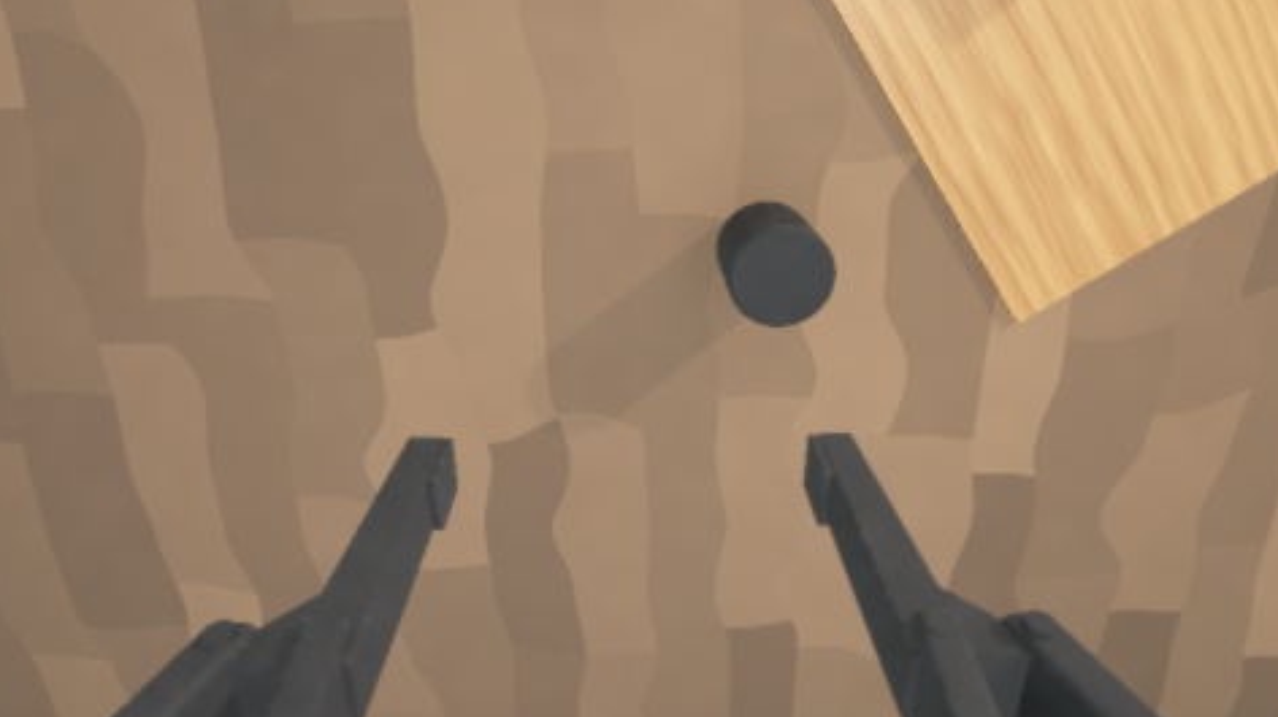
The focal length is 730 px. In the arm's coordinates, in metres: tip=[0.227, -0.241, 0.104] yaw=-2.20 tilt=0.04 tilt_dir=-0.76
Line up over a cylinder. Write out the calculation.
Cylinder: at (775, 263)
Spot straight below the gripper: (628, 277)
Gap right in the image ≈ 0.048 m
Gap up in the image ≈ 0.017 m
Image right, in the arm's axes = (cos(yaw), sin(yaw)) = (cos(-2.20), sin(-2.20)) = (-0.589, -0.808)
Image up, in the arm's axes = (-sin(yaw), cos(yaw)) = (0.808, -0.589)
Move = gap right * image right + gap up * image up = 0.048 * (-0.589, -0.808) + 0.017 * (0.808, -0.589) = (-0.015, -0.049) m
New position = tip + move = (0.227, -0.241) + (-0.015, -0.049) = (0.212, -0.290) m
Distance to move = sqrt((-0.015)^2 + (-0.049)^2) = 0.051 m
Lined up already (within 0.02 m)? 0.051 >= 0.02, so no
